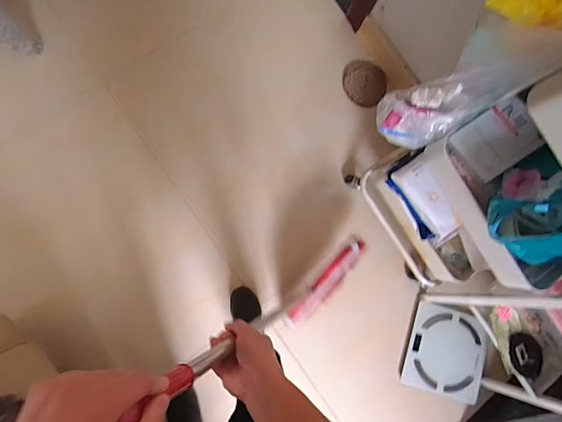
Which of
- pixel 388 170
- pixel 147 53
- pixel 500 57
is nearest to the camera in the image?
pixel 500 57

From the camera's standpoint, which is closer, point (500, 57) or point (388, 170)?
point (500, 57)

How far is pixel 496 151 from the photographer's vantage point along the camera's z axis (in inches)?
29.86

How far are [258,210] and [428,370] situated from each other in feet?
2.401

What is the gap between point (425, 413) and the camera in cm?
115.0

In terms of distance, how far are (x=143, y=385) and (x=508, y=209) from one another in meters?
0.713

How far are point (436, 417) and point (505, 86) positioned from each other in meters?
0.987

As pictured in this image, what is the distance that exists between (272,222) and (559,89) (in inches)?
31.16

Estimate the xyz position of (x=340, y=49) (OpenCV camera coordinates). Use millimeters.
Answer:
(195, -524, 1233)

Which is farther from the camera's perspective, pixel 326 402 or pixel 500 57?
pixel 326 402

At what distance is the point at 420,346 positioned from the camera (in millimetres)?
1195

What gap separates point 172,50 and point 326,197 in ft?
2.098

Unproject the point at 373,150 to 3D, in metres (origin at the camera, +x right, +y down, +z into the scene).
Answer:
(0.304, -0.199, 1.247)

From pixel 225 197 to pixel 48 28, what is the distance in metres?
0.726

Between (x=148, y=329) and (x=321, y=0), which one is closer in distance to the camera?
(x=148, y=329)

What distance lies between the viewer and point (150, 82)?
112.2 centimetres

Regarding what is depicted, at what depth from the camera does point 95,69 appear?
3.683 feet

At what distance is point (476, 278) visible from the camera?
102.0 centimetres

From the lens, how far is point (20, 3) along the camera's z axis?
1133 mm

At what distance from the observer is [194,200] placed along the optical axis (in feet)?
3.740

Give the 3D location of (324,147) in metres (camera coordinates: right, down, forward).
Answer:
(0.137, -0.197, 1.183)

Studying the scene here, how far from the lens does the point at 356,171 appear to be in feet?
4.009

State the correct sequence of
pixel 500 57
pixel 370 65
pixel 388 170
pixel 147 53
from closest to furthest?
pixel 500 57 < pixel 388 170 < pixel 147 53 < pixel 370 65
